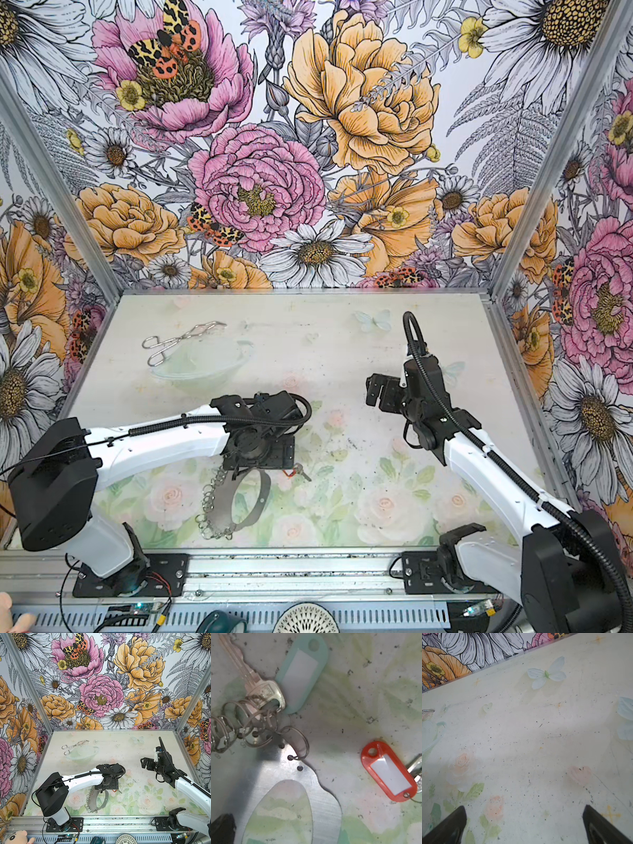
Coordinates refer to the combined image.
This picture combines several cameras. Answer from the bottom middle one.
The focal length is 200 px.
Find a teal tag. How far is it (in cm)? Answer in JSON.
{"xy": [302, 673], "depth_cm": 12.2}
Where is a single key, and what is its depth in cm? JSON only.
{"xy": [250, 673], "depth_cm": 12.2}
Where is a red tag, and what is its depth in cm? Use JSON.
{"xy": [390, 771], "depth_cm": 13.6}
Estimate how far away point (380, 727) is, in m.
0.132
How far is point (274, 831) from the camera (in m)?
0.150
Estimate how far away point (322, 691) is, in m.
0.125
